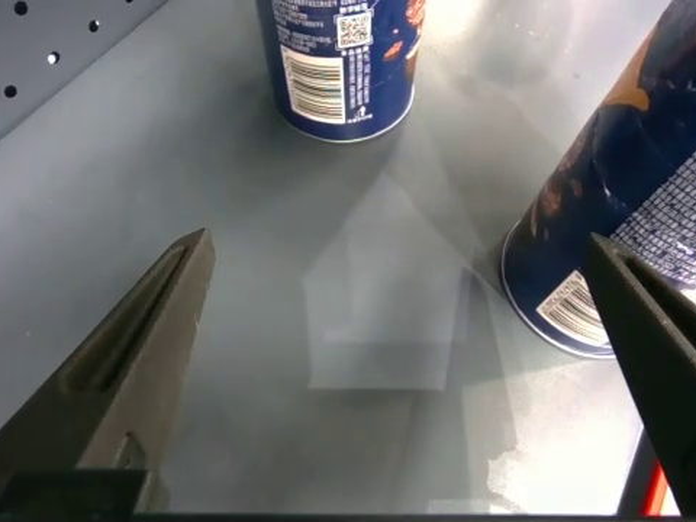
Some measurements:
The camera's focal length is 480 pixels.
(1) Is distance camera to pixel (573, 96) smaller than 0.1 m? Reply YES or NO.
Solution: NO.
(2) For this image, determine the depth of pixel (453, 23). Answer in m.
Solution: 0.240 m.
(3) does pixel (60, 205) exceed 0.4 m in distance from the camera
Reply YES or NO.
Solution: NO.
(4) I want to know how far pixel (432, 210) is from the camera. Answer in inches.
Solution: 7.5 in.
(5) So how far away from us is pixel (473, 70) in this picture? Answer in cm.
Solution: 22.5 cm.
